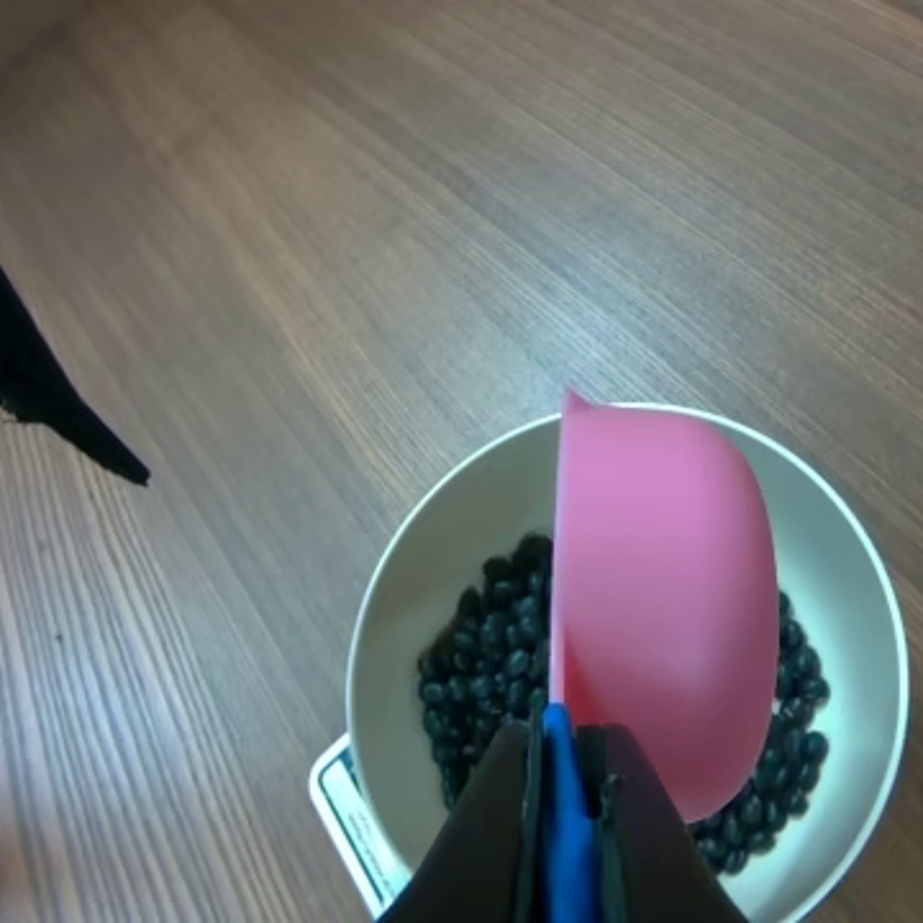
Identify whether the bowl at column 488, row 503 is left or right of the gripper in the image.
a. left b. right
a
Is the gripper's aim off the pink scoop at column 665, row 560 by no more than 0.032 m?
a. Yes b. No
a
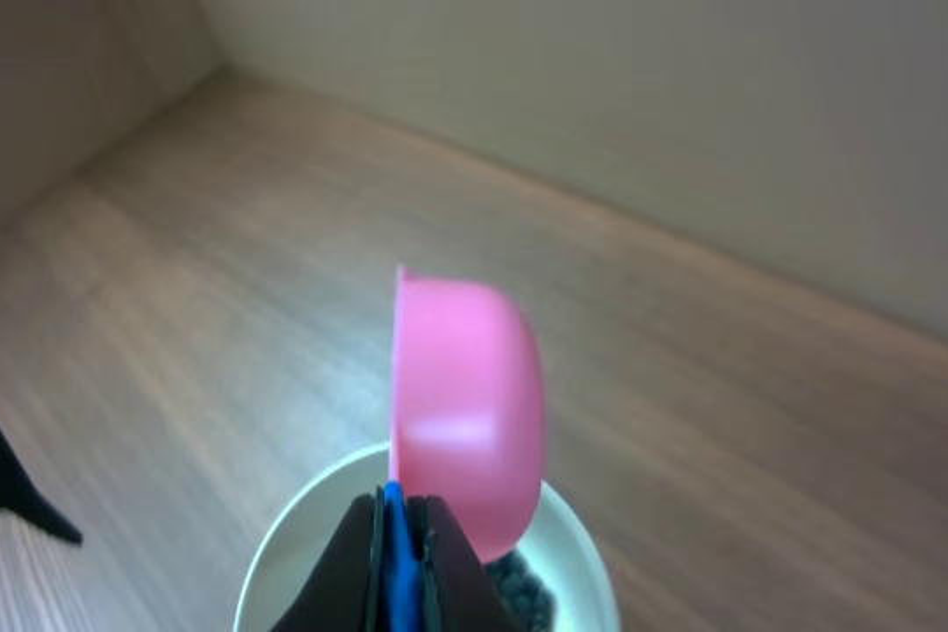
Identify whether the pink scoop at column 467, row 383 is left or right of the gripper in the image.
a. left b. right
b
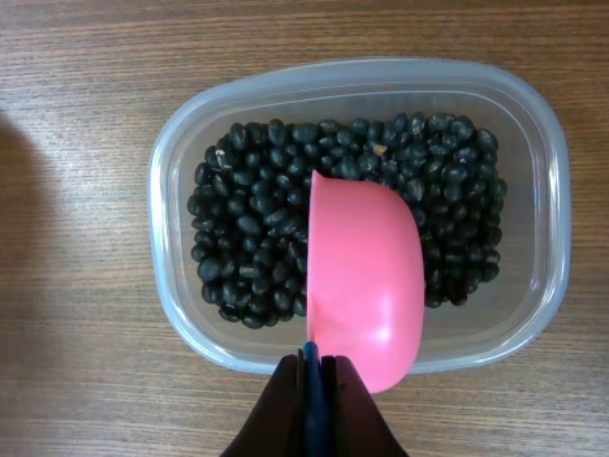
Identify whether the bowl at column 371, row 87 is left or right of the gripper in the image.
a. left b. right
b
